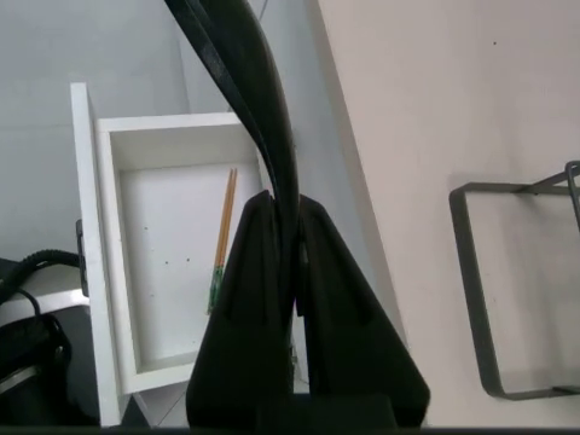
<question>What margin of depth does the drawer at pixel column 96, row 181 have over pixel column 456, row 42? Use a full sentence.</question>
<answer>In this image, the drawer at pixel column 96, row 181 is behind pixel column 456, row 42 by roughly 142mm.</answer>
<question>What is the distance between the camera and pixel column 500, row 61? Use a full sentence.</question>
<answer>The distance from the camera to pixel column 500, row 61 is 289mm.</answer>
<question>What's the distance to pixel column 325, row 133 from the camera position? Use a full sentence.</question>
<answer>The depth of pixel column 325, row 133 is 299mm.</answer>
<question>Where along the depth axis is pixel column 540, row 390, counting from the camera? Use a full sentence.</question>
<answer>Pixel column 540, row 390 appears at a camera distance of 223mm.</answer>
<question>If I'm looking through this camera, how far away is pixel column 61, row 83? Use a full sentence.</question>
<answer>Judging by eye, pixel column 61, row 83 is 939mm from the camera.</answer>
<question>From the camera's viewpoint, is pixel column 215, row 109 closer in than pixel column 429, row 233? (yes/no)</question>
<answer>No.</answer>
